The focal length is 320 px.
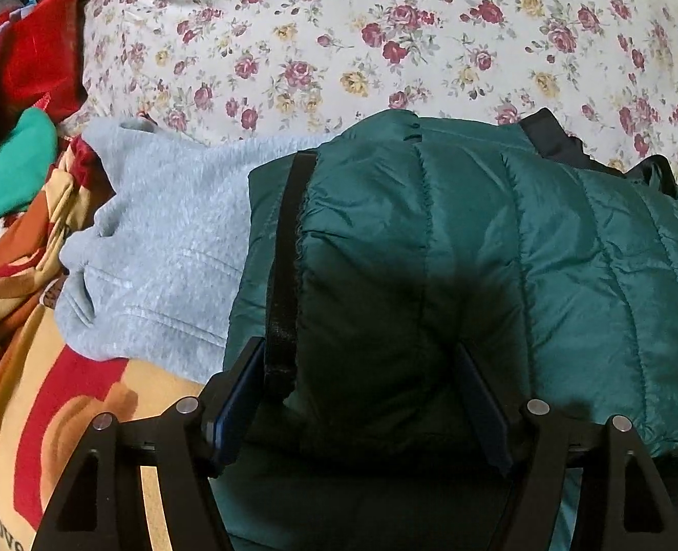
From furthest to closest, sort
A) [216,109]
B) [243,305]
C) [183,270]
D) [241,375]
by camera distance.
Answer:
[216,109] → [183,270] → [243,305] → [241,375]

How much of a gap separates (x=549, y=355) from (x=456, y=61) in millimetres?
242

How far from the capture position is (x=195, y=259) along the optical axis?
0.171 meters

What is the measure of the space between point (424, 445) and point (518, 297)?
6.2 centimetres

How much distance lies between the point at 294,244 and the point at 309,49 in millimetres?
244

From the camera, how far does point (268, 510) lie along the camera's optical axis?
0.092 meters

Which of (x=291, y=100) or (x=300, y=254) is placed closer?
(x=300, y=254)

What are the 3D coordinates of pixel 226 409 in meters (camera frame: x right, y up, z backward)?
(-0.031, -0.036, -0.076)

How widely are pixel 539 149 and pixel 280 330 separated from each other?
0.653 ft

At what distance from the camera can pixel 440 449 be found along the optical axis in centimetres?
9.2

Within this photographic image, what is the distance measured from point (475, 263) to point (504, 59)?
0.221 m

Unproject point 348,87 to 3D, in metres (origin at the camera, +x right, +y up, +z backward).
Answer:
(0.006, 0.161, -0.239)

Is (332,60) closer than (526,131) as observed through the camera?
No

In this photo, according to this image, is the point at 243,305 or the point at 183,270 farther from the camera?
the point at 183,270

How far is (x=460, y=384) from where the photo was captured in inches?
3.70

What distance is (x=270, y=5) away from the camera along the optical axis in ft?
0.790

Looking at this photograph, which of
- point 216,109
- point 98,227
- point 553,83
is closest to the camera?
point 553,83

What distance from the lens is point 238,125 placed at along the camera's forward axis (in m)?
0.272

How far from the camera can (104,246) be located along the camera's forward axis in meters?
0.213

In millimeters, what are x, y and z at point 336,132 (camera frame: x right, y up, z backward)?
(-4, 122, -251)

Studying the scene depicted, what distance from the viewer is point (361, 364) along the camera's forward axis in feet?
0.309

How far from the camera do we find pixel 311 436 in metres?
0.100

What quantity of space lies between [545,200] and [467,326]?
7.2 cm
